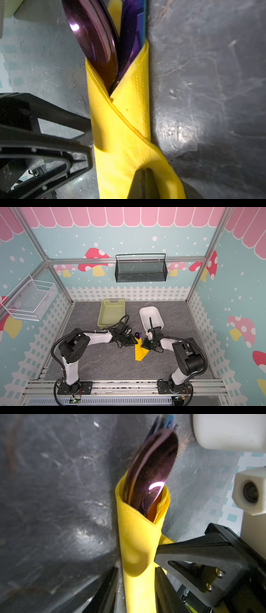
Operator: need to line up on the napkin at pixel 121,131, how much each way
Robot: About 1.3 cm to the left and 3.2 cm up.
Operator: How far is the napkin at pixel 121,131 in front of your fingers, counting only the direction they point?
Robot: About 0.8 cm.
